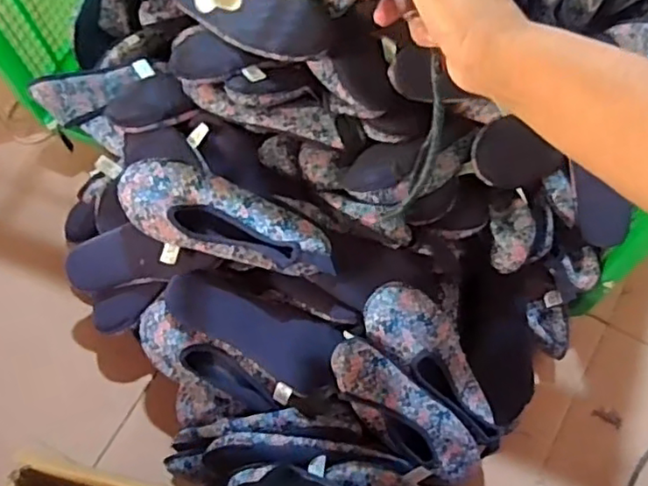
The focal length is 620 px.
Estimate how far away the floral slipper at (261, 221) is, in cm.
76.2
